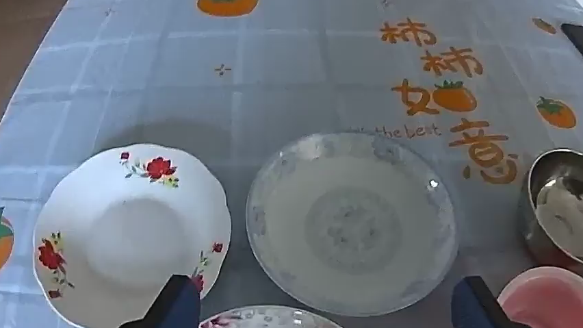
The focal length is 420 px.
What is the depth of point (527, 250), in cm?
36.5
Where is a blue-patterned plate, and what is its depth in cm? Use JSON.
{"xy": [351, 219], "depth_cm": 36.7}
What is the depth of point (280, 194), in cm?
36.6
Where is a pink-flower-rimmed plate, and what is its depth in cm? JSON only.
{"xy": [141, 213], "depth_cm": 35.5}
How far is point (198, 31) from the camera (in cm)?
52.1
